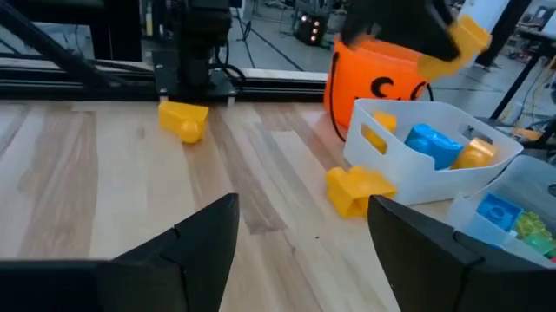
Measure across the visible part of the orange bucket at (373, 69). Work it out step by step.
Physical size ≈ 15.2 cm
Opposite edges: (327, 82), (426, 84)
Apparent size = sqrt((426 - 327)^2 + (84 - 82)^2) = 99 px
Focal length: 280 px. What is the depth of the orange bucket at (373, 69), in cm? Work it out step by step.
Depth = focal length * physical size / apparent size = 280 * 15.2 / 99 = 43.0 cm
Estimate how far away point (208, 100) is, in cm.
47.3
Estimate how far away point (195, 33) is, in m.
0.405
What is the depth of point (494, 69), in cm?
525.4
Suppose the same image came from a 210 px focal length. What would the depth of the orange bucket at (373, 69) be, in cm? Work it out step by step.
Depth = focal length * physical size / apparent size = 210 * 15.2 / 99 = 32.2 cm
